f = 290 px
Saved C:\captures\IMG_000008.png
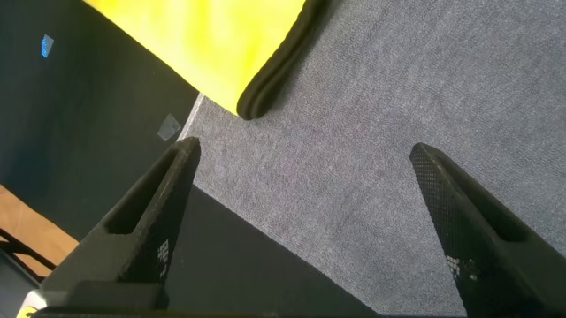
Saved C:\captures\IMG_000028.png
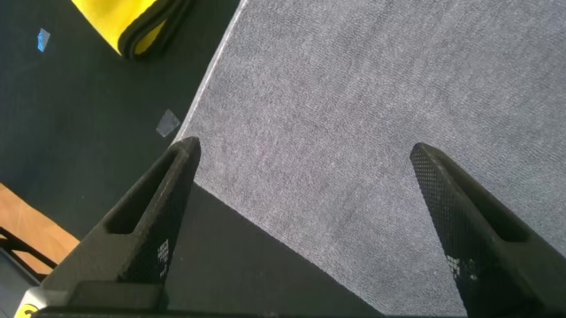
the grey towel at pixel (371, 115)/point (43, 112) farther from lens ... point (43, 112)
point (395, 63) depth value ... 21.1 centimeters
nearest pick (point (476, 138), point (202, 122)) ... point (476, 138)
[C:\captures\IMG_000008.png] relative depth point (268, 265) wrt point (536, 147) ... 9.2 centimeters
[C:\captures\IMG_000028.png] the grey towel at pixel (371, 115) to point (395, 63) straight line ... 4.1 centimeters
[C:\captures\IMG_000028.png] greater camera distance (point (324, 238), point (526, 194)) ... point (324, 238)
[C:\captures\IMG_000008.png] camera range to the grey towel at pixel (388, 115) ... 22.3 centimeters
